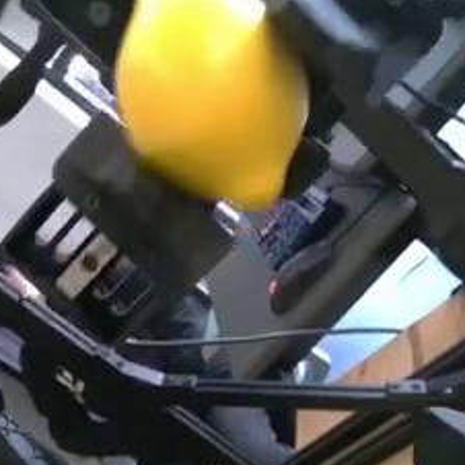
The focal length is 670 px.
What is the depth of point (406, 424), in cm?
66.8
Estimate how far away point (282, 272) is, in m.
0.985
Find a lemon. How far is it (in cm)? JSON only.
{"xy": [215, 79], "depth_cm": 13.9}
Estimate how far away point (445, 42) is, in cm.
87.6
